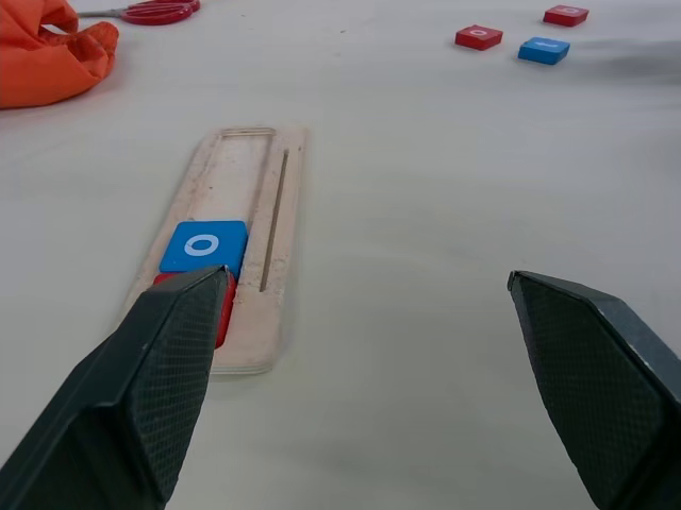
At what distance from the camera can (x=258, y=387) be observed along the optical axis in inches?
5.78

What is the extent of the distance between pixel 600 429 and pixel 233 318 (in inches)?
5.07

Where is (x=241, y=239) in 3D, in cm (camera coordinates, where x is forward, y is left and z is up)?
(19.7, 4.6, 0.9)

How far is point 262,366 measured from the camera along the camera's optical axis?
15.1cm

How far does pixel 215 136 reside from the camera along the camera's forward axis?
28.3 cm

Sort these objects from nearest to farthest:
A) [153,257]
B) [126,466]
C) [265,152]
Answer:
[126,466] → [153,257] → [265,152]

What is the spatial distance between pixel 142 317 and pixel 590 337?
0.249ft

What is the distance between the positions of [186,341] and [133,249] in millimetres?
154

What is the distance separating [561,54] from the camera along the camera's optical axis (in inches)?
14.14

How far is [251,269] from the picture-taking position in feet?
0.610

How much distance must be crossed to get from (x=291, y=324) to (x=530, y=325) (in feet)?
0.322

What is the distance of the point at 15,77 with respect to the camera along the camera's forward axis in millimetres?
327

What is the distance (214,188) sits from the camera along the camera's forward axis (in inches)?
9.37

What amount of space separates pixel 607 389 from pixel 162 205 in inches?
8.87

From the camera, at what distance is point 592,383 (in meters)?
0.070

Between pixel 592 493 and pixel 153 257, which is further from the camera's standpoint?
pixel 153 257

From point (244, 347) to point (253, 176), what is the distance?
0.121 meters

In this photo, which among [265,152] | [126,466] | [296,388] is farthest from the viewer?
[265,152]

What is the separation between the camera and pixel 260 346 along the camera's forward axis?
157 millimetres

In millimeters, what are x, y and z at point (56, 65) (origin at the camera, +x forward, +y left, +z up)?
(334, 228, 157)

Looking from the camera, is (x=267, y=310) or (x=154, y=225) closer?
(x=267, y=310)

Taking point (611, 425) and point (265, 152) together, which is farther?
point (265, 152)

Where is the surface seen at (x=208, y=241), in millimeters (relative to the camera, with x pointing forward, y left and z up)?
(195, 61, 8)
